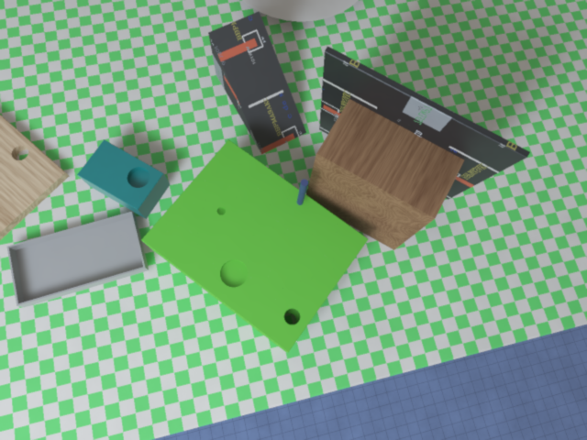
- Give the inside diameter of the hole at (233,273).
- 26 millimetres.
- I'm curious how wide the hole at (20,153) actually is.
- 17 millimetres.
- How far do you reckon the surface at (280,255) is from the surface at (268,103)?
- 179 millimetres.
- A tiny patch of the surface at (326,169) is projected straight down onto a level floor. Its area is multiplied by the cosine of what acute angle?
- 90°.
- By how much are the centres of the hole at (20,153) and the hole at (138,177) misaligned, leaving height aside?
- 137 millimetres.
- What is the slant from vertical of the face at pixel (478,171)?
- 10°.
